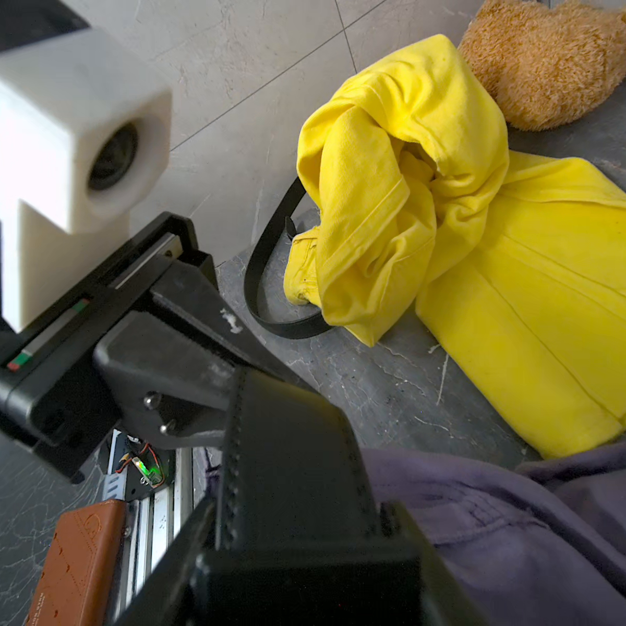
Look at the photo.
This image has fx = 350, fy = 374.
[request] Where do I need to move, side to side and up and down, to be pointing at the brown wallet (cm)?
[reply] 24.6 to the left, 31.8 down
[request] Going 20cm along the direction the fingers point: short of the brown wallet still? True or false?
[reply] False.
